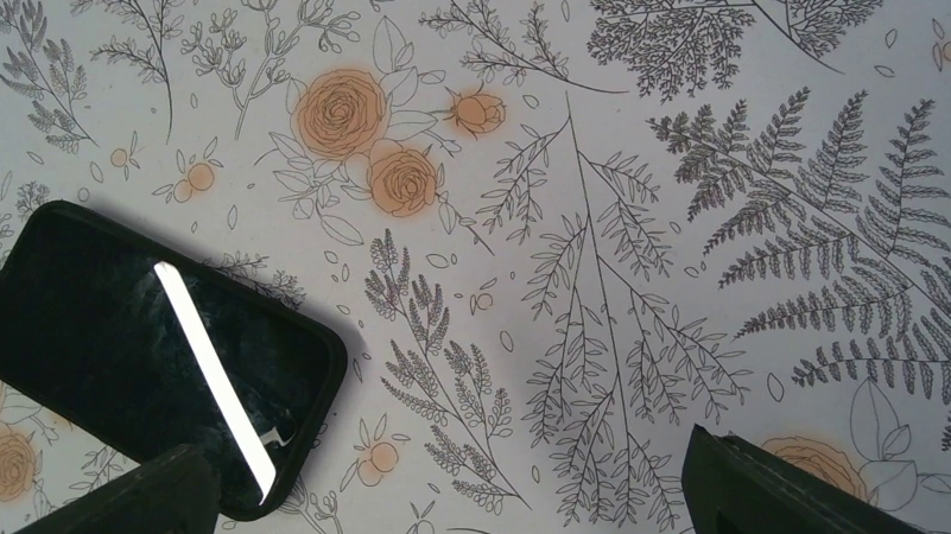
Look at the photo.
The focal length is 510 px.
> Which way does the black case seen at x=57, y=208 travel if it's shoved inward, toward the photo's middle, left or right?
right
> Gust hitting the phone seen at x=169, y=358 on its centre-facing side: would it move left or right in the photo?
left
